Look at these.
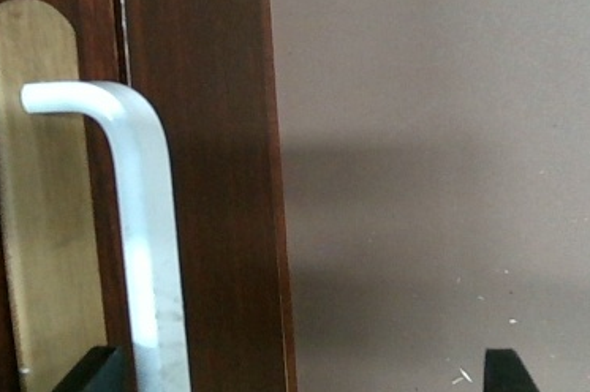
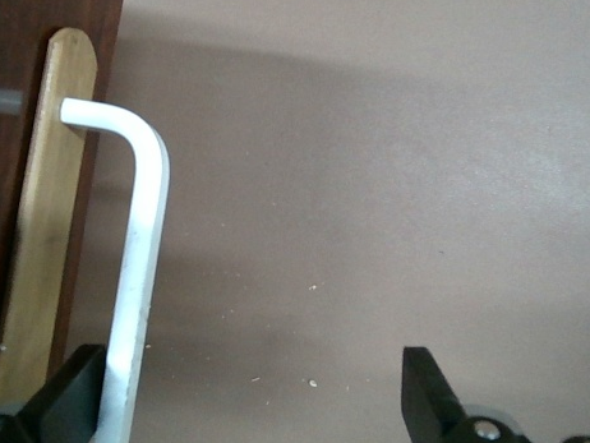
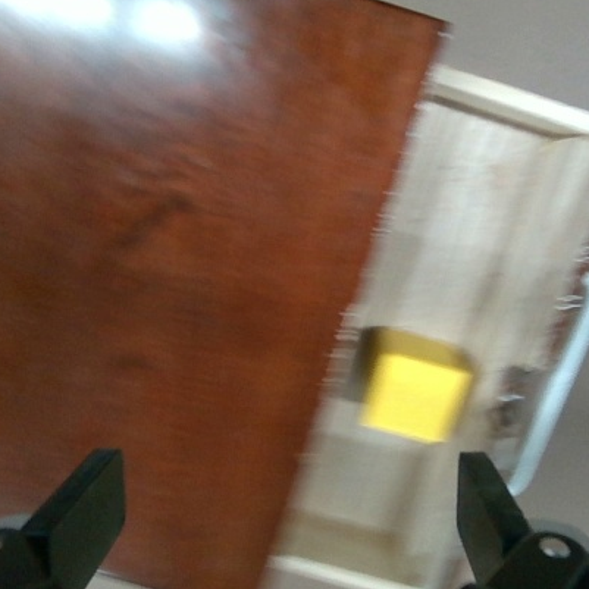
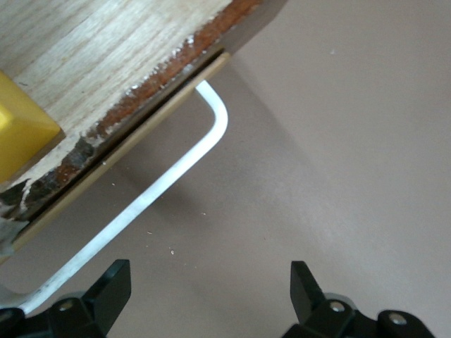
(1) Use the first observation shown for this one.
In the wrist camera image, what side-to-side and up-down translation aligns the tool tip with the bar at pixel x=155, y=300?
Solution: Jog 3.3 cm to the left and 2.9 cm up.
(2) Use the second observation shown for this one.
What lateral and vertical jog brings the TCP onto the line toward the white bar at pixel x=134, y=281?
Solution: Move 3.2 cm to the left and 3.8 cm up to align with the white bar at pixel x=134, y=281.
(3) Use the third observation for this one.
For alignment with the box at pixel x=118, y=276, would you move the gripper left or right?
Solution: My answer: left.
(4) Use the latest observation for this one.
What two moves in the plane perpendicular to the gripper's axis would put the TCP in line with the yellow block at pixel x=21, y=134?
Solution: It needs 9.9 cm to the left and 8.3 cm up.
